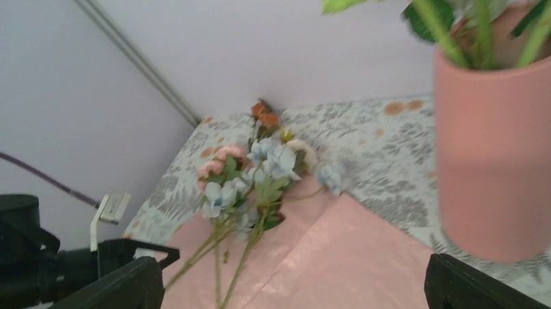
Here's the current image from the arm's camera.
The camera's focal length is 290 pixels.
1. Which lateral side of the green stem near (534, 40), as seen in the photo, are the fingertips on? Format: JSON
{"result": "left"}
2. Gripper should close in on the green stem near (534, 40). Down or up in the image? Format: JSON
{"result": "up"}
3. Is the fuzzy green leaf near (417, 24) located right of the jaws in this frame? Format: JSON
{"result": true}
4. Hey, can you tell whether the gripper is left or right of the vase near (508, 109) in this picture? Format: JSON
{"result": "left"}
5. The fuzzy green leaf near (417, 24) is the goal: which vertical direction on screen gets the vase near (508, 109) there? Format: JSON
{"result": "up"}
